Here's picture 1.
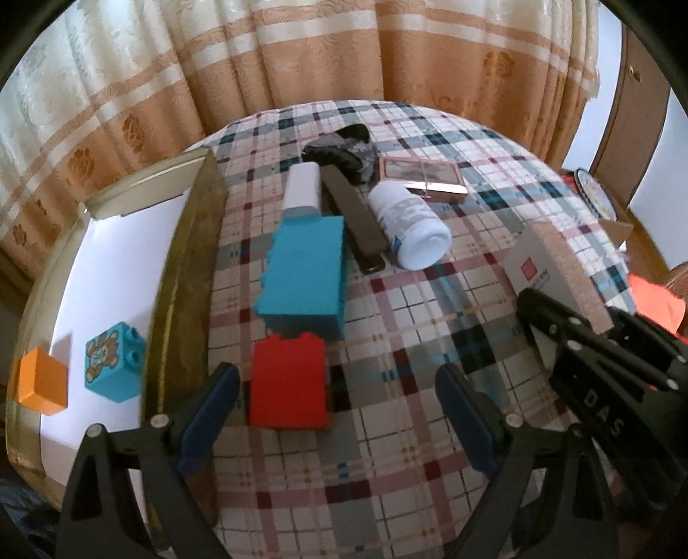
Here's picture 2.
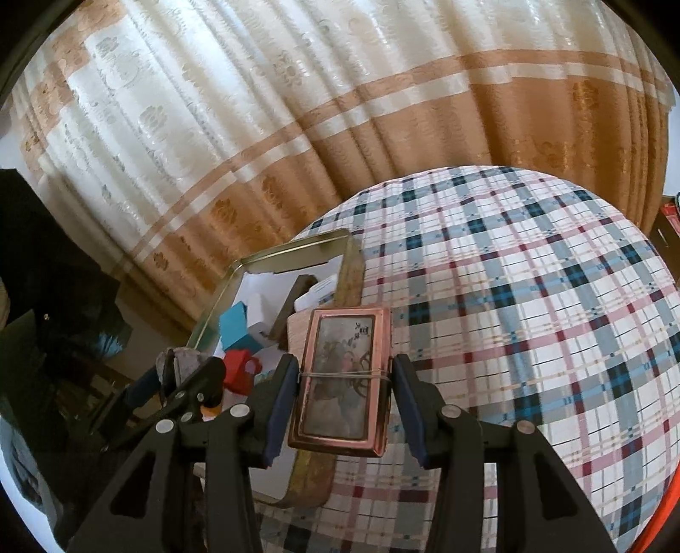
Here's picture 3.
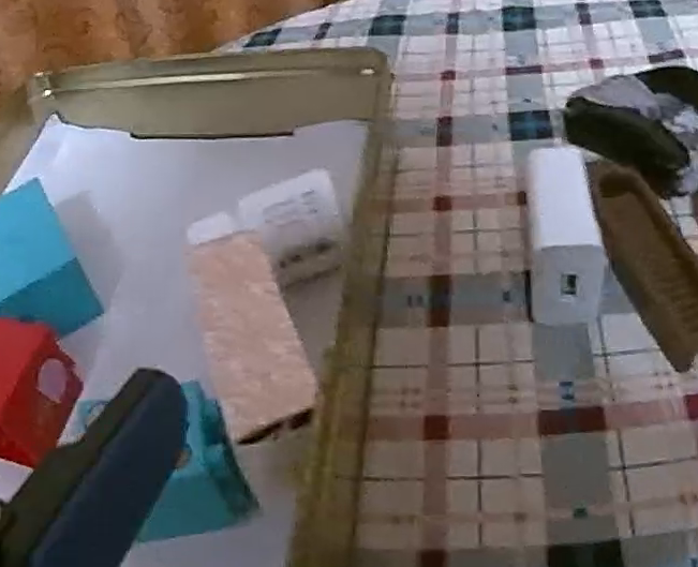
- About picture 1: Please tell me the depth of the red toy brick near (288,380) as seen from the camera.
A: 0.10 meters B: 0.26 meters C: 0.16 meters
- A
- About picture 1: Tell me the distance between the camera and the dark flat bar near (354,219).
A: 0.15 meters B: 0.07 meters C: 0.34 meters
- A
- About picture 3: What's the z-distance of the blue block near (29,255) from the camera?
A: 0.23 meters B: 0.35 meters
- A
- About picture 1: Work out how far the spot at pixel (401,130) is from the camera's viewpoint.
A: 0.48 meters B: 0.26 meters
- B
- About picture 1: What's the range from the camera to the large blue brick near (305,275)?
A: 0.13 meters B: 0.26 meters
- A
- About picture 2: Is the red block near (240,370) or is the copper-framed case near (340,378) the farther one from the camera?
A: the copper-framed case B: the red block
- B
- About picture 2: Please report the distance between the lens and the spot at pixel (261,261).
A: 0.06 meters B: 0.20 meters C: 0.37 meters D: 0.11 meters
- C
